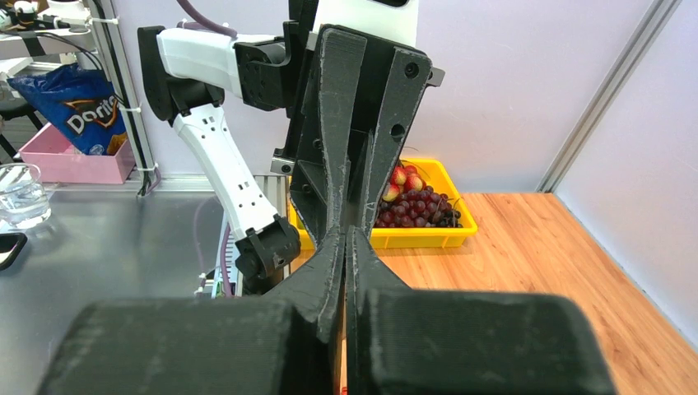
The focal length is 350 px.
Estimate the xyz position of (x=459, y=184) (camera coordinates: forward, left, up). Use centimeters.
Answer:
(94.5, -30.6, 2.9)

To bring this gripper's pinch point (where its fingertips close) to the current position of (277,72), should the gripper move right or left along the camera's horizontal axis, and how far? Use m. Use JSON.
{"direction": "left", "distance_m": 0.049}

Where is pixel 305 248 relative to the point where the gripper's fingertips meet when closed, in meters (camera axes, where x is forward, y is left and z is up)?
(0.511, 0.068, -0.080)

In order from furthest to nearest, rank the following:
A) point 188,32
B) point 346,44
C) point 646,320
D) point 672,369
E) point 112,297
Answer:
1. point 646,320
2. point 672,369
3. point 112,297
4. point 188,32
5. point 346,44

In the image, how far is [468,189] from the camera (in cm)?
96.1

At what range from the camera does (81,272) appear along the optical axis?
0.581 metres

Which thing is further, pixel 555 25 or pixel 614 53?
pixel 614 53

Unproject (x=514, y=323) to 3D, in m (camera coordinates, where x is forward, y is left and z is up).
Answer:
(0.032, -0.016, -0.012)

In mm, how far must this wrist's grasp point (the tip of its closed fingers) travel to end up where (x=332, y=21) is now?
116

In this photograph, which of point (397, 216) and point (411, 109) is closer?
point (411, 109)

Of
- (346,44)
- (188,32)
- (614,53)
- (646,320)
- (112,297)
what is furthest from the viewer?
(614,53)

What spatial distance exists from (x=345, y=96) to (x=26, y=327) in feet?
2.003

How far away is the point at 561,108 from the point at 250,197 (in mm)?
757

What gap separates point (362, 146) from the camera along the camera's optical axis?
0.185 metres

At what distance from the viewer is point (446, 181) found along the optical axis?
817mm

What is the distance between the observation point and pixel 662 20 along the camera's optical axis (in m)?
0.697

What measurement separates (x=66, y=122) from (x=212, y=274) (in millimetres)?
393

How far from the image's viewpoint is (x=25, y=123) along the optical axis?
1.469m

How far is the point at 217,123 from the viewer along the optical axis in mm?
499

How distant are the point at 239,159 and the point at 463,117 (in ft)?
1.762

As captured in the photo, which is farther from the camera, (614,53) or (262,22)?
(614,53)

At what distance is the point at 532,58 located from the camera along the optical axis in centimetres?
74.2

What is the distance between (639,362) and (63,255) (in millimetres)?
1002

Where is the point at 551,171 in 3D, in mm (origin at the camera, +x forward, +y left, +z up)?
(951, -557, 65)

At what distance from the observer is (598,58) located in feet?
2.503

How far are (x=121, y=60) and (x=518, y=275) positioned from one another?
845 millimetres

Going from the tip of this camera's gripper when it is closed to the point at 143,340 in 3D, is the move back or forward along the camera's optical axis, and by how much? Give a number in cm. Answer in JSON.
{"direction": "back", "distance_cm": 11.7}
